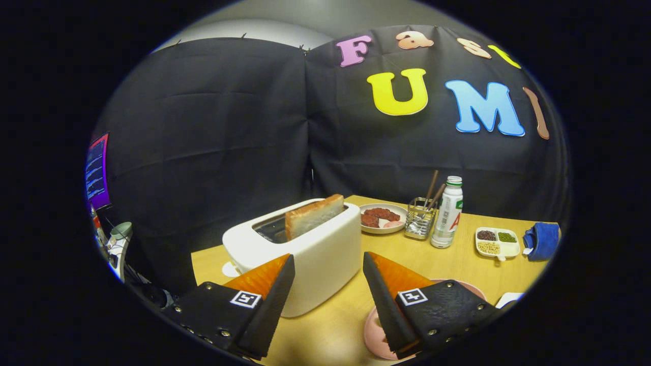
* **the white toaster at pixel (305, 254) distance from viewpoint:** 18 centimeters
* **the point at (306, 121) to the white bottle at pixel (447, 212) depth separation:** 73 centimeters
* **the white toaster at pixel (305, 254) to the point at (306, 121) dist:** 108 centimeters
